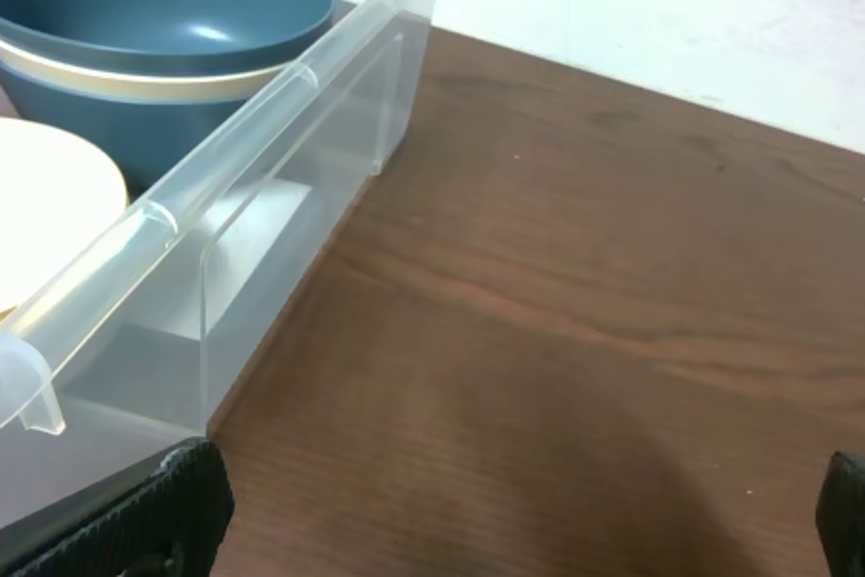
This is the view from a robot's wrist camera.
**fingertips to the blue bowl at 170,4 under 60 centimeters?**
yes

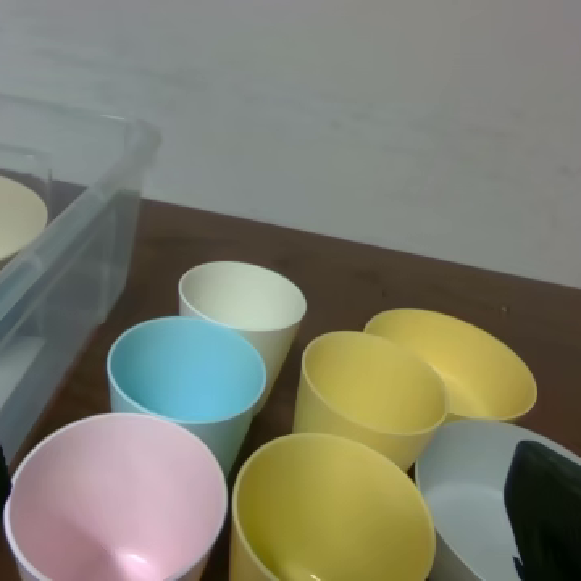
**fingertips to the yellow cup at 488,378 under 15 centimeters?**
no

